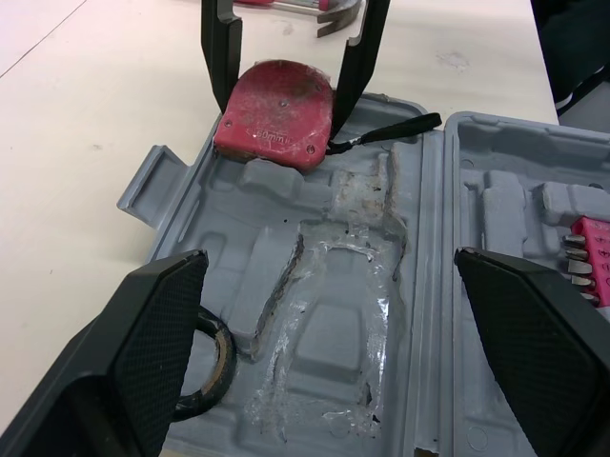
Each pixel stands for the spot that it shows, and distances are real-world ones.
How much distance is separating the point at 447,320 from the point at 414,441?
0.048 m

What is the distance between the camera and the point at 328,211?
7.62 inches

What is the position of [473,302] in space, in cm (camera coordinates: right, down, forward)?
(4.3, 1.8, 9.4)

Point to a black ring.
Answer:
[205, 367]

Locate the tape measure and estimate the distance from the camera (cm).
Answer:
(277, 113), 19.8 cm

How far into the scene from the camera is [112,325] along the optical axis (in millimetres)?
62

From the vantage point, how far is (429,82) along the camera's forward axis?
26.2cm

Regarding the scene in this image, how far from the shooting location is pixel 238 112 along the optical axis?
198 millimetres

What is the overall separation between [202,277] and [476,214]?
0.140 m

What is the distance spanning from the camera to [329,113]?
0.198 metres

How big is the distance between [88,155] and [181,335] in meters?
0.199

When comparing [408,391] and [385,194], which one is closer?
[408,391]

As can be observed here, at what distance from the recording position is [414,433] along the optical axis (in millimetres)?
135

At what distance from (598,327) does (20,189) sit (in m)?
0.272

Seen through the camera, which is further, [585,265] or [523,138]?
[523,138]

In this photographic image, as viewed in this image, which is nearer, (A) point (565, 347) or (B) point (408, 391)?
(A) point (565, 347)

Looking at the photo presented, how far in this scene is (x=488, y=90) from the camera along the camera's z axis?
0.254 meters

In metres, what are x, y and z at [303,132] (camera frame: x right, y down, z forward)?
(0.000, -0.051, 0.194)

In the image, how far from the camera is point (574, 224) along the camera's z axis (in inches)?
7.07
